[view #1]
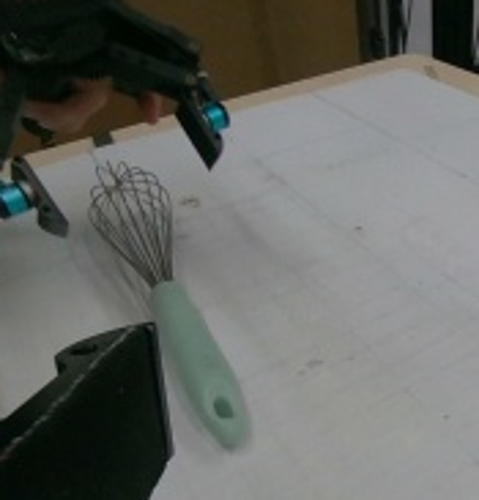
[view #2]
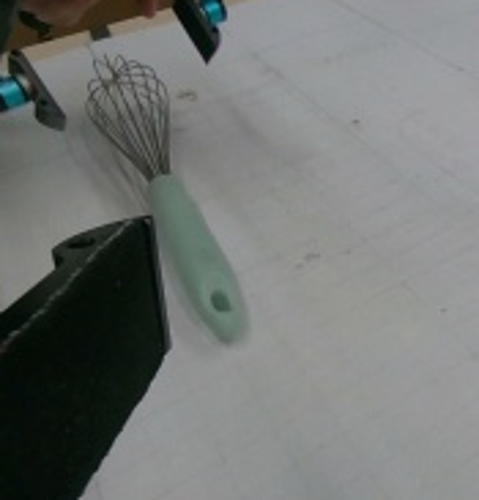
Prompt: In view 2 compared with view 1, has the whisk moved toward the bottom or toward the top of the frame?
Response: toward the top

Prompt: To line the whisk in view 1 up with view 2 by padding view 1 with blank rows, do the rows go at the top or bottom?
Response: bottom

